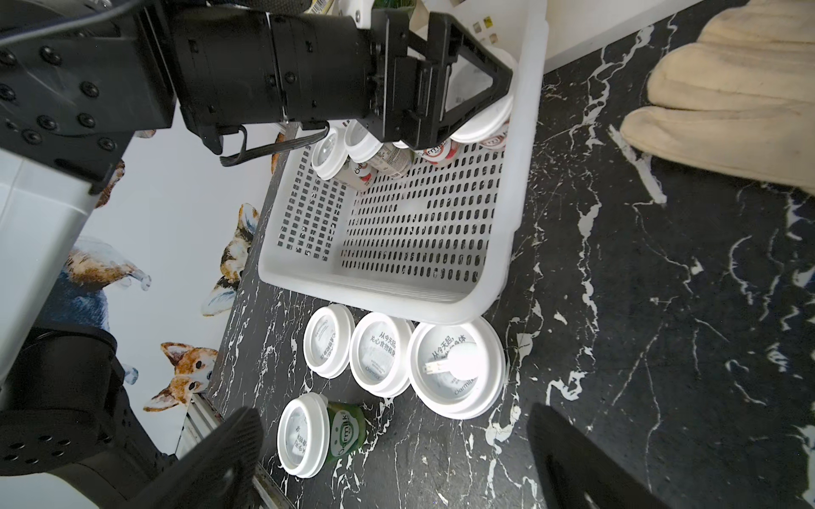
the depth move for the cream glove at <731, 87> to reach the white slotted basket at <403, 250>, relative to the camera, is farther
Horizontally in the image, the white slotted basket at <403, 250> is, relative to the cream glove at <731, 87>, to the left.
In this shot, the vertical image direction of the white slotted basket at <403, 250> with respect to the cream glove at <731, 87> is down.
